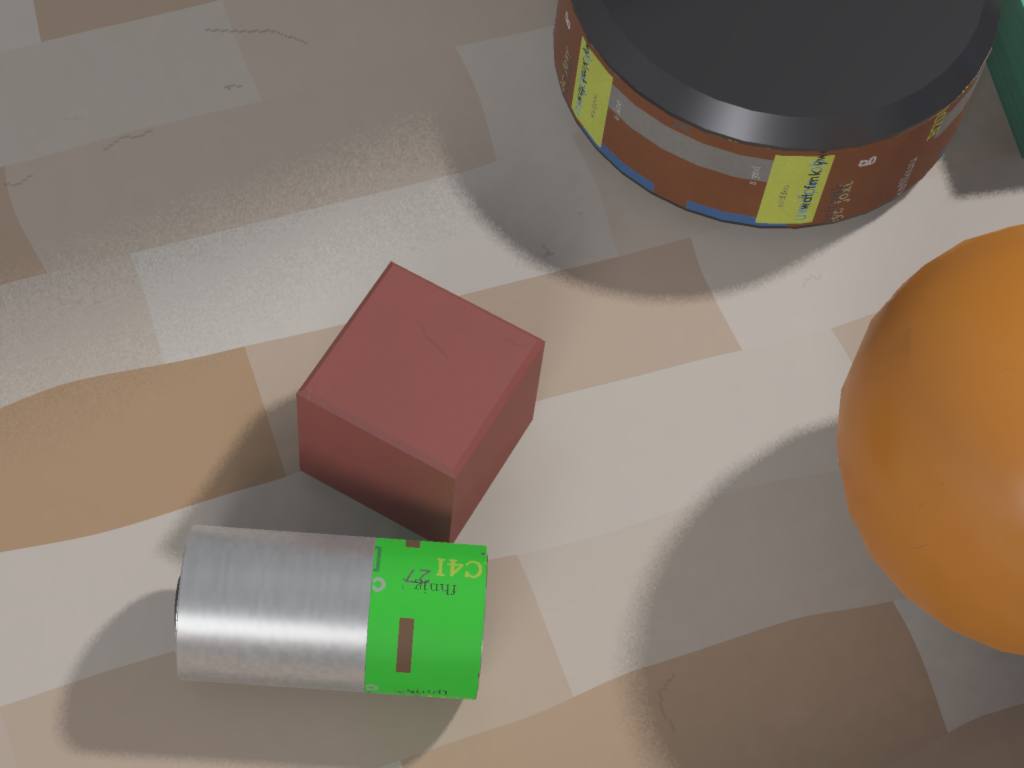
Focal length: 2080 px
Question: I want to know how far the point at column 849, row 531 is from the camera. (in centimetres) No need to be exact.
Answer: 38 cm

Question: Depth estimate for the block seen at column 418, row 404, please. (in centimetres) No need to be exact.
Answer: 35 cm

Question: Measure how far the battery seen at column 331, row 612 and the block seen at column 418, row 404 are from each other. (in centimetres) No need to be exact.
Answer: 4 cm

Question: How far does the battery seen at column 331, row 612 lie from the point of view of this shot (centimetres)? No need to be exact.
Answer: 34 cm

Question: What depth does the camera see the point at column 903, row 270 at (centimetres)? No need to be exact.
Answer: 41 cm

Question: Need depth of the point at column 3, row 294 from the camera. (in centimetres) No need to be exact.
Answer: 39 cm

Question: Depth estimate for the point at column 386, row 112, please. (in centimetres) No need to be exact.
Answer: 42 cm

Question: Are the camera and the point at column 705, row 657 separated by more than 19 cm? Write 1 for yes and 0 for no.
Answer: 1

